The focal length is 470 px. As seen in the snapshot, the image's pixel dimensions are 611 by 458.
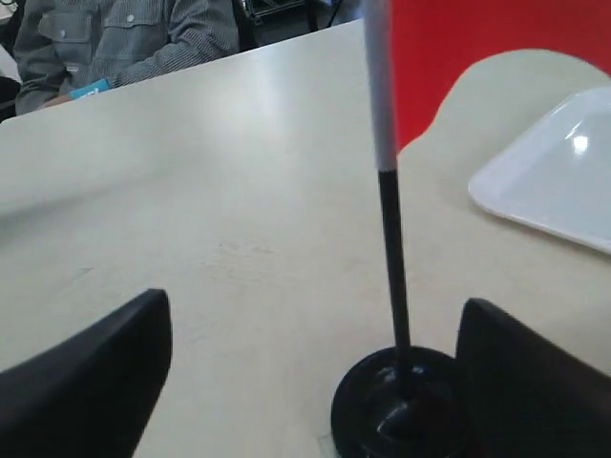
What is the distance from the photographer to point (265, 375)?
23.0 cm

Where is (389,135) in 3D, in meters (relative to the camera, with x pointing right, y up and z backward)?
(0.021, 0.019, -0.116)

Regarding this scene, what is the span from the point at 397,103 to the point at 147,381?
86 mm

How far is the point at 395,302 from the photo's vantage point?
14.8 centimetres

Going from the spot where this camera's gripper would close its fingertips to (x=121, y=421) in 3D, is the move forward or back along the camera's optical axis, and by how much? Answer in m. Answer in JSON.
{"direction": "back", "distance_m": 0.026}

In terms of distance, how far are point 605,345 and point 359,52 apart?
0.492 metres

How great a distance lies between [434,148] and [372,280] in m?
0.155

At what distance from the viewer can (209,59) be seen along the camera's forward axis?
907 mm

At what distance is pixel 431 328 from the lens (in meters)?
0.234

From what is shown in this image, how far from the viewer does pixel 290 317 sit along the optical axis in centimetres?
25.9

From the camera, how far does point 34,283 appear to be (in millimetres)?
330

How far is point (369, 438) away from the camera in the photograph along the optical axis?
17.4cm

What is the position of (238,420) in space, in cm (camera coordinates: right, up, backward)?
(-3.0, -9.5, -21.4)

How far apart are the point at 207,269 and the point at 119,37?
788mm

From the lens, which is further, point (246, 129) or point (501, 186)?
point (246, 129)

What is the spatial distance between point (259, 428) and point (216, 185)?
0.749 feet

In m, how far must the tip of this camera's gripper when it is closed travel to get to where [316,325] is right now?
0.133

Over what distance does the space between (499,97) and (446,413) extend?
336 millimetres

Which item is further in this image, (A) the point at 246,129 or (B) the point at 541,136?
(A) the point at 246,129

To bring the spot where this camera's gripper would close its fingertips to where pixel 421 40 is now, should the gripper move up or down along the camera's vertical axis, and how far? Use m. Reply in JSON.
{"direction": "up", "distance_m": 0.074}

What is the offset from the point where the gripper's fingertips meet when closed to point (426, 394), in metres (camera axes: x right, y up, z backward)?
(0.045, -0.037, -0.062)

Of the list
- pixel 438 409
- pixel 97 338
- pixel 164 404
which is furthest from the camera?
pixel 164 404

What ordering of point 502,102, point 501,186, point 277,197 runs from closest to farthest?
point 501,186 < point 277,197 < point 502,102

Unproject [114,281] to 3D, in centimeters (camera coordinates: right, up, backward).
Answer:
(-12.7, -4.8, -31.5)

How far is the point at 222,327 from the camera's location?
26.2cm

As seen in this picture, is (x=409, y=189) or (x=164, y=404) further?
(x=409, y=189)

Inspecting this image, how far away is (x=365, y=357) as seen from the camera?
0.228m
